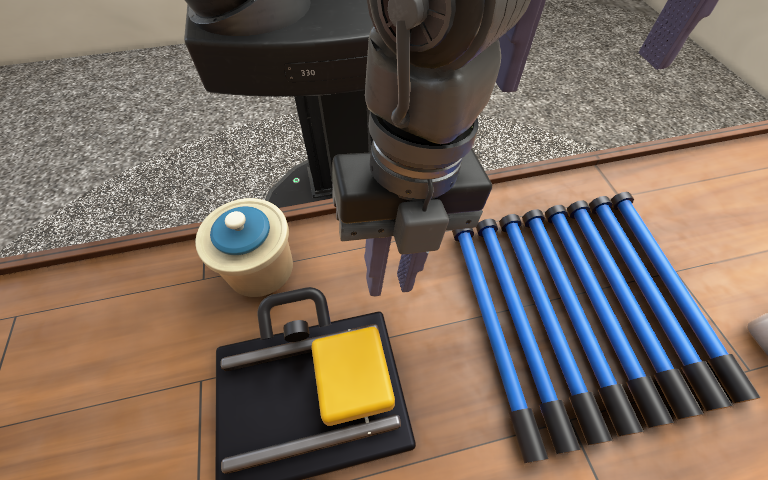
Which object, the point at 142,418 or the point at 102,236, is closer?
the point at 142,418

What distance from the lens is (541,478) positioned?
0.348 metres

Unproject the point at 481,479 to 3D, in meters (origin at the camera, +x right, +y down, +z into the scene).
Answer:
(0.087, 0.214, 0.348)

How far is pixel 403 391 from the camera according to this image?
39.0 centimetres

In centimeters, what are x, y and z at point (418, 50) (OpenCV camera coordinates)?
(1.6, -8.8, 18.2)

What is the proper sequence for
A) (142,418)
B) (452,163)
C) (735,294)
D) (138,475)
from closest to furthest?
1. (452,163)
2. (138,475)
3. (142,418)
4. (735,294)

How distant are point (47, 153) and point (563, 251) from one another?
2.005 meters

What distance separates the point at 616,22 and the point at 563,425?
258.0 cm

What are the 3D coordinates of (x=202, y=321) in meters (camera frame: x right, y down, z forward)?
(-0.201, 0.090, 0.432)

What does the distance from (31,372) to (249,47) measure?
0.440 meters

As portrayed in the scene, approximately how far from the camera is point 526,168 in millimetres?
546

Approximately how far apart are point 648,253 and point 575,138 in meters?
1.369

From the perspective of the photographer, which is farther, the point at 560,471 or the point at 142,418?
the point at 142,418

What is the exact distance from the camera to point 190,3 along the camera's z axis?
49.6 centimetres

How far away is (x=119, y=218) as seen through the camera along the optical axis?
55.98 inches

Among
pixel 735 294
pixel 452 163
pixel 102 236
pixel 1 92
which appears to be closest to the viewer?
pixel 452 163

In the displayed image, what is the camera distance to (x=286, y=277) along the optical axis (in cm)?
45.3

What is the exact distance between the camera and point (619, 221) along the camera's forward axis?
509 mm

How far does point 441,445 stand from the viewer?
1.191 feet

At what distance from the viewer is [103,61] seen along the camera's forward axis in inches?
78.12

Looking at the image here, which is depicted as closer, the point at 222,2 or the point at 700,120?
the point at 222,2

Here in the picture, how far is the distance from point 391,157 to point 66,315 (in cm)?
43.1

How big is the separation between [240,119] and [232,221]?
152.2 cm
